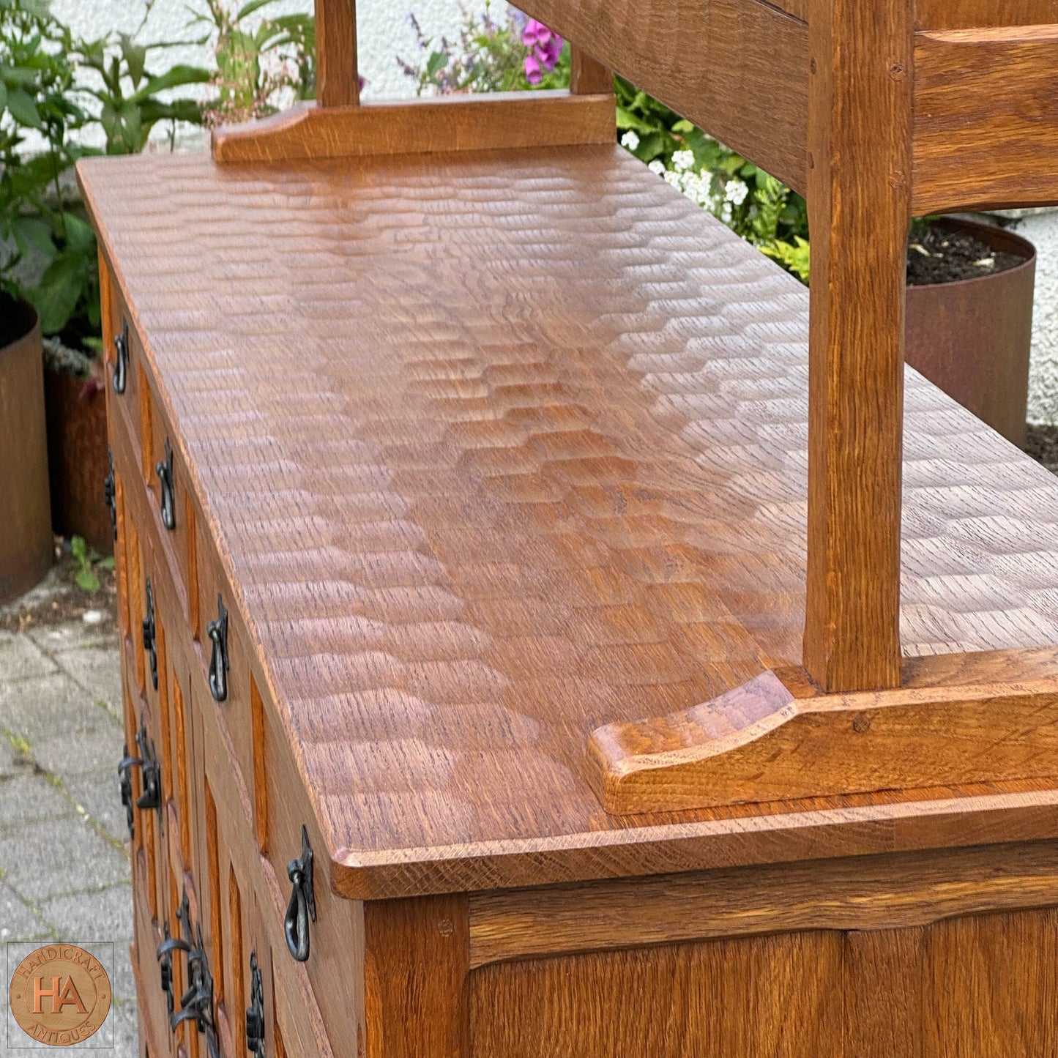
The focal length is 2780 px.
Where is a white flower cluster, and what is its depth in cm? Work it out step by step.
Location: (701, 184)
Edges: (621, 140), (741, 204)
Size in pixels = √((741 − 621)² + (204 − 140)²) = 136 px
Real size ≈ 18.1 cm
Depth = focal length × real size ÷ size in pixels = 2780 × 18.1 ÷ 136 = 370.0 cm
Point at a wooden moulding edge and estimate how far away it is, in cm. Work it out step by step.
Location: (422, 126)
Edges: (213, 142), (613, 113)
Size in pixels = √((613 − 213)² + (142 − 113)²) = 401 px
Real size ≈ 40.8 cm
Depth = focal length × real size ÷ size in pixels = 2780 × 40.8 ÷ 401 = 282.9 cm
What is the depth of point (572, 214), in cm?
263.7
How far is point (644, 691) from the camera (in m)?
1.888
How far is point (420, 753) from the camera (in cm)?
184.6
